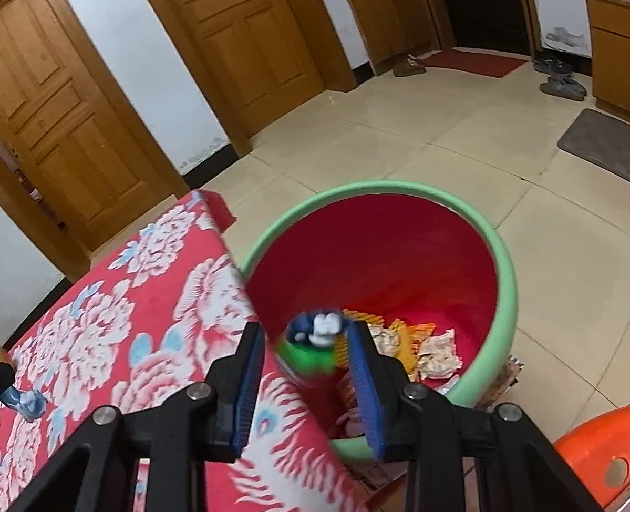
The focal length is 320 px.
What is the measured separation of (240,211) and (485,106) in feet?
4.31

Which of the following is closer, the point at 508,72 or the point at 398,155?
the point at 398,155

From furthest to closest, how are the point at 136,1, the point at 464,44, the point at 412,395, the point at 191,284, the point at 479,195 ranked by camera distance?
the point at 464,44
the point at 136,1
the point at 479,195
the point at 191,284
the point at 412,395

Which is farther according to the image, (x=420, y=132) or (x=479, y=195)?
(x=420, y=132)

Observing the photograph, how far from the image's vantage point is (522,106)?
1214 millimetres

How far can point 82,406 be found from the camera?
0.756ft

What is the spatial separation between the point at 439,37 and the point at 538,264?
2.25 meters

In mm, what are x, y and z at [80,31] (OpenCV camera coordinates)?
(-1185, -1139, 1002)

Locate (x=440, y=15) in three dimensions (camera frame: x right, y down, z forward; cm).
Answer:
(102.6, -190.1, 189.5)

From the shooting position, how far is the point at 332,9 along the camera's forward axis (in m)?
1.66

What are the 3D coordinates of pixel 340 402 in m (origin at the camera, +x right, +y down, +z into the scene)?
(0.034, 0.190, 0.387)

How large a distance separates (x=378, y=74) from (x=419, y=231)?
222.4cm

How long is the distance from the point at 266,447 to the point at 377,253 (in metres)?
0.24

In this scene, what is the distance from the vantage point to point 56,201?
5.263ft

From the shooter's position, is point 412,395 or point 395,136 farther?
point 395,136

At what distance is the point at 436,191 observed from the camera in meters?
0.26

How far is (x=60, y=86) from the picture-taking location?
4.057ft

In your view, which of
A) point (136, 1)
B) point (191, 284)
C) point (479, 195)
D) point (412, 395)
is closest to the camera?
point (412, 395)

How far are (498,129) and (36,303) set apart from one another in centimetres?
278.1

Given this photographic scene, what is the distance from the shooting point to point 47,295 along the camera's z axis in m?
1.53

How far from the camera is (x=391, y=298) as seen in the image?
417mm

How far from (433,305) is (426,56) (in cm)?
243.8

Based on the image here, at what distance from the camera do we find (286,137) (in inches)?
71.83
